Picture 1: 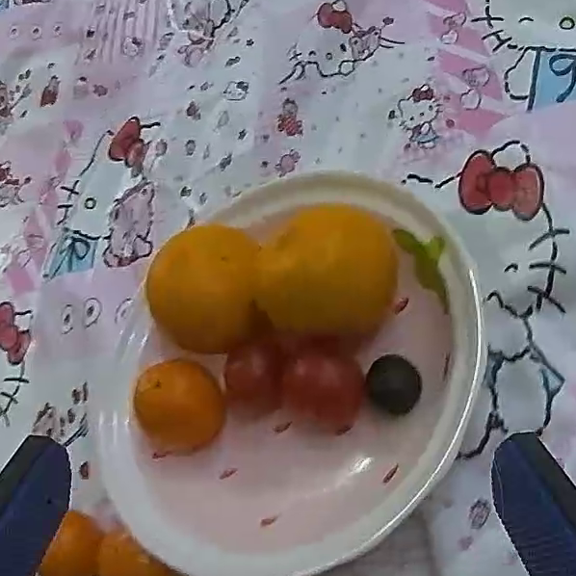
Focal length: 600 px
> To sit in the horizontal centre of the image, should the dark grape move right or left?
left
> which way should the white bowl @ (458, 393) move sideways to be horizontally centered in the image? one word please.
left
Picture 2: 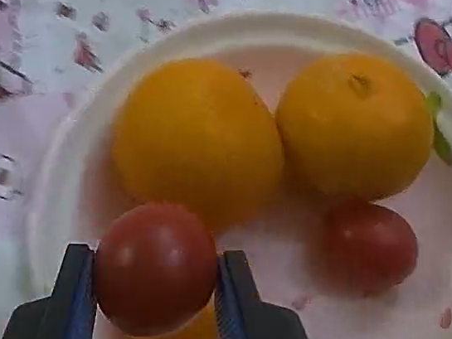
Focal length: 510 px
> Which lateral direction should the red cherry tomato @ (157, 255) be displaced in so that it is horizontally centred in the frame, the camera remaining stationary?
right
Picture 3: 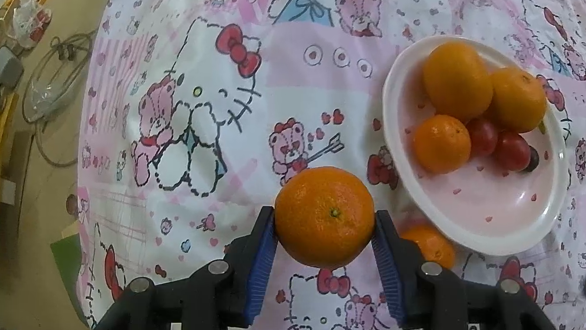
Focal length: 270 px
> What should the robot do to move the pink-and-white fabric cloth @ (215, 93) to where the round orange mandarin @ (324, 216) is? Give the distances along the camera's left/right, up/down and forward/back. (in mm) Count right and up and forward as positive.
[75, -62, -77]
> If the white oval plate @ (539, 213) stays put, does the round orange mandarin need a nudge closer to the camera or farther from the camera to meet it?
farther
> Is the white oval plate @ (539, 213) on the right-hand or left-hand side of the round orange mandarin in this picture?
right
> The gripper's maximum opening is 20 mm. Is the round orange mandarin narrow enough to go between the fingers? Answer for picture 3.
No.
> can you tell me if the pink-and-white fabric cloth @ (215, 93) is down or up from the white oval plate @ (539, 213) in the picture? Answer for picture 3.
up
